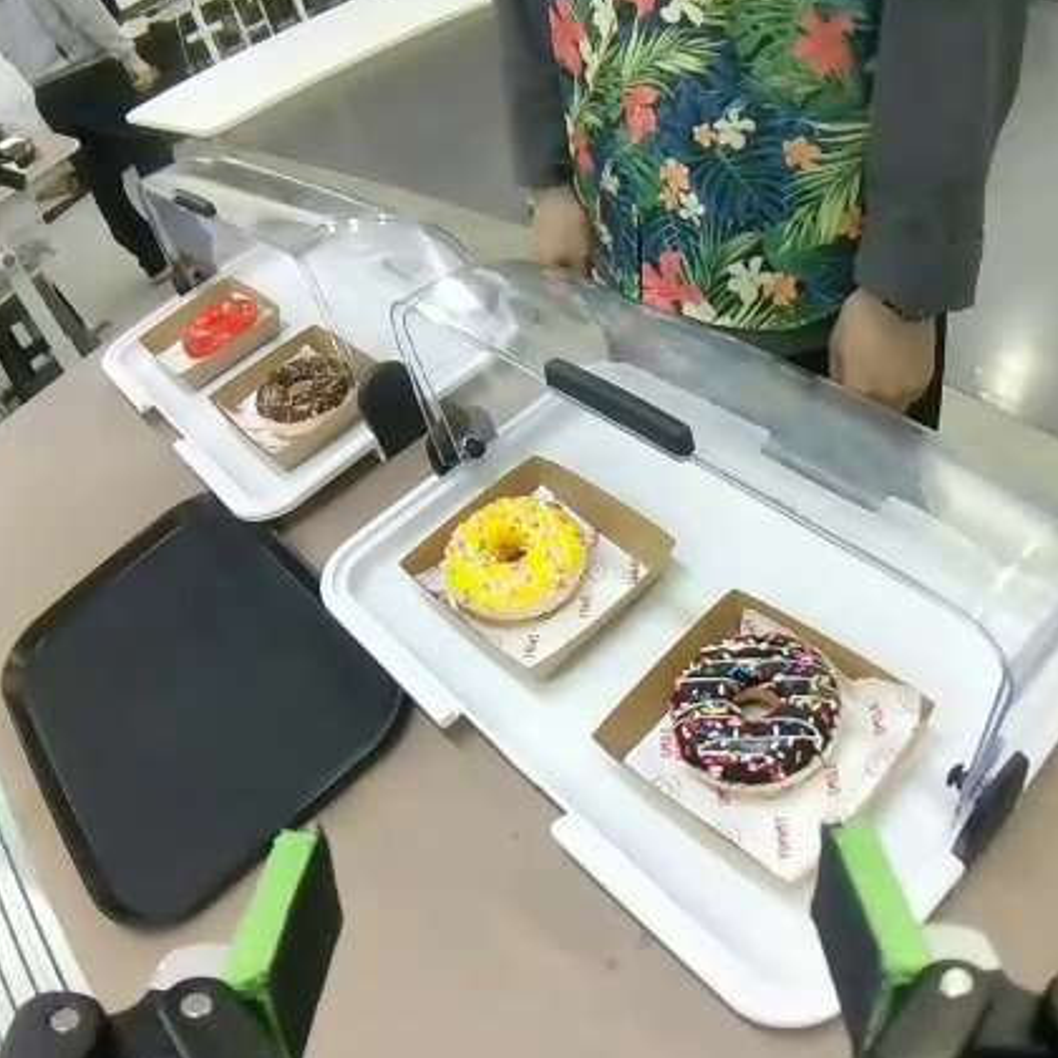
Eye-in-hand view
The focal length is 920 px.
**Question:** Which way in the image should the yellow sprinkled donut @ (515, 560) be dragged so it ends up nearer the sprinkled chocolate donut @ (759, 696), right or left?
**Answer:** Right.

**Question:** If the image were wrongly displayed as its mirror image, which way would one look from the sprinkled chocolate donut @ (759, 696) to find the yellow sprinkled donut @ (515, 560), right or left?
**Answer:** Right.

